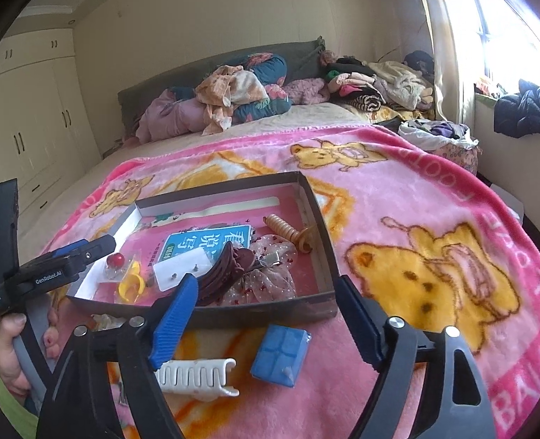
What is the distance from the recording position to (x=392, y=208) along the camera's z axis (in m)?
0.269

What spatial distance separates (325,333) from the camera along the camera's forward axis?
15.2 cm

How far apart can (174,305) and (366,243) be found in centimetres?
20.7

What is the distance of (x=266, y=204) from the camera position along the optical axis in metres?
0.326

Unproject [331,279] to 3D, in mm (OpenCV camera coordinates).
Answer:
(51, 49, 169)

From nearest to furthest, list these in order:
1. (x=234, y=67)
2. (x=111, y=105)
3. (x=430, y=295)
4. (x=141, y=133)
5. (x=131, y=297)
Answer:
1. (x=430, y=295)
2. (x=131, y=297)
3. (x=234, y=67)
4. (x=141, y=133)
5. (x=111, y=105)

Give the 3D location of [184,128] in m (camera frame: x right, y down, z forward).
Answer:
(-0.523, -0.563, 1.173)

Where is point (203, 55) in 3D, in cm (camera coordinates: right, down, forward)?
(-66.8, -167.0, 166.3)

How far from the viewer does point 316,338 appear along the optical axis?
15.1 centimetres

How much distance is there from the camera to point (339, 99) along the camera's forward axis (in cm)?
138.3

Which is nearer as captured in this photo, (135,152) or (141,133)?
(135,152)

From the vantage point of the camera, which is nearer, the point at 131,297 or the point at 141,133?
the point at 131,297

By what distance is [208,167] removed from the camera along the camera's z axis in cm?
51.9

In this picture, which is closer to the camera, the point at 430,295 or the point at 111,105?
the point at 430,295

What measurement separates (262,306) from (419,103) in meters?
1.728

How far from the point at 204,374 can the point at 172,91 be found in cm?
212.9

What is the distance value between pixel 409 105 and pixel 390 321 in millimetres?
1676

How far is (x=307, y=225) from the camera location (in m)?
0.269

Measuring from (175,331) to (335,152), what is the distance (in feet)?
1.641

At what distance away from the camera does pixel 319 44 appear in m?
1.481

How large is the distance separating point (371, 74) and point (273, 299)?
1809 mm

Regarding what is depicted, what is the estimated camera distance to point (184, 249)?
0.858 feet

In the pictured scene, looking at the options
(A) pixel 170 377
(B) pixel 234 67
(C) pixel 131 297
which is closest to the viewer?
(A) pixel 170 377
